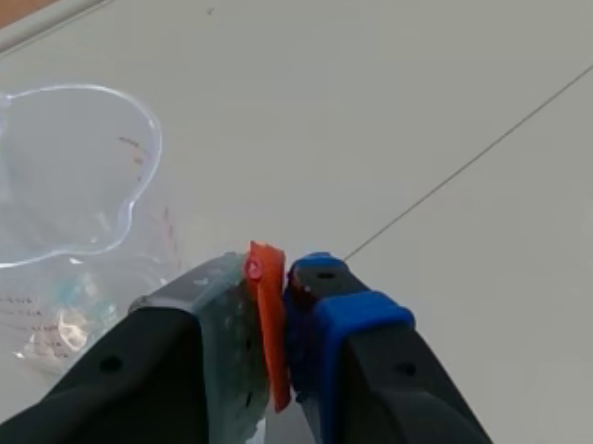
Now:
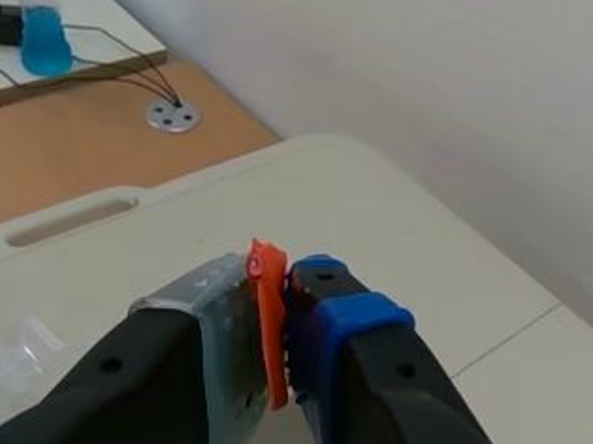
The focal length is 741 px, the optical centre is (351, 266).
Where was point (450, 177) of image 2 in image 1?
out of view
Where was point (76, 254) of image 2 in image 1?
[59, 53]
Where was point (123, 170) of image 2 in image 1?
hidden
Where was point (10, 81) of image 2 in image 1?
out of view
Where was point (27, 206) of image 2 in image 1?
hidden
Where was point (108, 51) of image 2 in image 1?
out of view
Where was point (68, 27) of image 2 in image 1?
out of view
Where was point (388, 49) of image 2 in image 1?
out of view
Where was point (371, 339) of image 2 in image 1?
on the gripper
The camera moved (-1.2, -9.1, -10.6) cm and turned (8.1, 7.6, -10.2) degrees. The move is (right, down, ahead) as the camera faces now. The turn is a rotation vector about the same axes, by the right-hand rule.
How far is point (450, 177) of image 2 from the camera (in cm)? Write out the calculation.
In image 1: out of view, so can't triangulate
Depth ≈ 82.0 cm
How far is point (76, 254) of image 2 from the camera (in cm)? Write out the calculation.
In image 1: (59, 53)
Lens distortion: small
Corrected for the turn = (59, 53) rotated by (-8.1, -7.6, 10.2) degrees = (-13, 95)
Shift in y = 95 − 254 = -159 px
Pixels from centre = 95 − 266 = -171 px
Depth = (focal length × move down − pixels from centre × move ahead) ÷ shift = (741 × (-9.1) − (-171) × (-10.6)) ÷ (-159) = (-6743.1 − 1812.6) ÷ (-159) = -8555.7 ÷ (-159) = 53.8 cm
